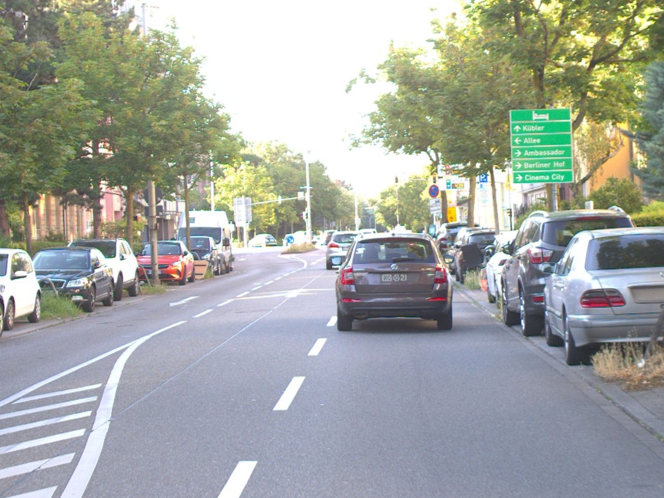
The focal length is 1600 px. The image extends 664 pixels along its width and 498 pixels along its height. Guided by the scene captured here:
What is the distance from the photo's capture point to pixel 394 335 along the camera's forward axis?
74.2 feet

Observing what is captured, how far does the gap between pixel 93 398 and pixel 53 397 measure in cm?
60

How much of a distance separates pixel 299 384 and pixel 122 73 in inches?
1187

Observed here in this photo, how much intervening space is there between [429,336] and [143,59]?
83.5 ft

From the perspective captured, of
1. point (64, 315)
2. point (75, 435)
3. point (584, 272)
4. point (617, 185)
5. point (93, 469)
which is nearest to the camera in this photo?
point (93, 469)

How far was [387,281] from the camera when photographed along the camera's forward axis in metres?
22.6

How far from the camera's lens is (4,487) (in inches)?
376

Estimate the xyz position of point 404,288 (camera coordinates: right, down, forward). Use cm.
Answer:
(103, 56, 2263)

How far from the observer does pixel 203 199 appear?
5937 cm

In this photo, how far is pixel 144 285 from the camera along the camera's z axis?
43720 millimetres

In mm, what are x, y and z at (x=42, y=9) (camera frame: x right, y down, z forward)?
(-10709, -8787, 59260)

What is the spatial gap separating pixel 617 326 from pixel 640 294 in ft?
1.30

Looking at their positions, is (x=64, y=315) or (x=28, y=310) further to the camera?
(x=64, y=315)

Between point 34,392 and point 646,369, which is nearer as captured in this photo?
point 646,369

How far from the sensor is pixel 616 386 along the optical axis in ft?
48.0

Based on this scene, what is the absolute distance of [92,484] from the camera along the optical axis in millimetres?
9618

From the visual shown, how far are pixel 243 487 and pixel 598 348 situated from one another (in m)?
7.75

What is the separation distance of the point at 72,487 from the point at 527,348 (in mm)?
10992

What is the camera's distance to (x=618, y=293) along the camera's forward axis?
52.1 feet

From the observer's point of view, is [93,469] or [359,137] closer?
[93,469]

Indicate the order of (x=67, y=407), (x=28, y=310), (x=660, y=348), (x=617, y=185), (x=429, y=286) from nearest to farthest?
(x=67, y=407)
(x=660, y=348)
(x=429, y=286)
(x=28, y=310)
(x=617, y=185)

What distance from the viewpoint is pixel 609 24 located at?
991 inches

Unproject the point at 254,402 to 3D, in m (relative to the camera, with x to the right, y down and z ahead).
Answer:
(-0.68, 1.34, 14.02)
